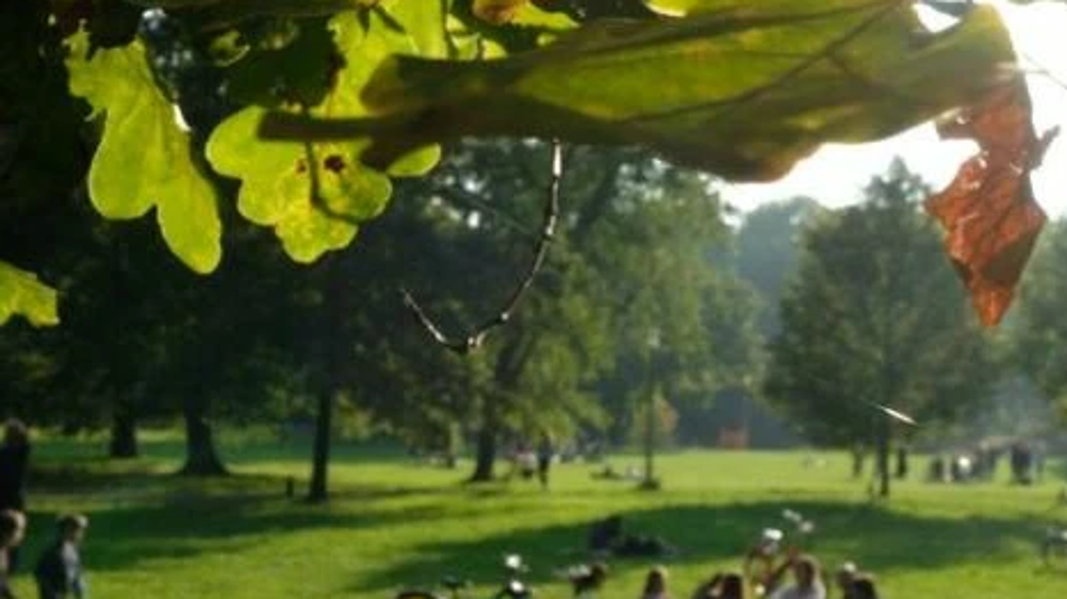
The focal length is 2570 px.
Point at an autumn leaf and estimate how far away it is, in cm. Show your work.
Pixel: (689, 88)
Endpoints: (262, 129), (1006, 67)
Span in pixels = sqrt((1006 - 262)^2 + (129 - 67)^2) = 747 px
Actual span: about 9.8 cm
Depth = focal length * actual span / span in pixels = 2570 * 9.8 / 747 = 33.7 cm
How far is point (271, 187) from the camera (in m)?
0.44
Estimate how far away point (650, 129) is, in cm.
33.7
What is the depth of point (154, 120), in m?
0.45
